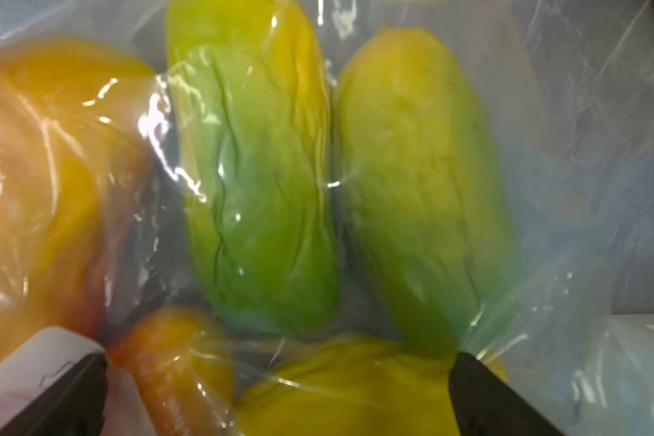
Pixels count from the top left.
What move do the gripper fingers need, in their own frame, to reach the mango at (249,88)? A rough figure will do.
1 cm left / 6 cm up / 4 cm forward
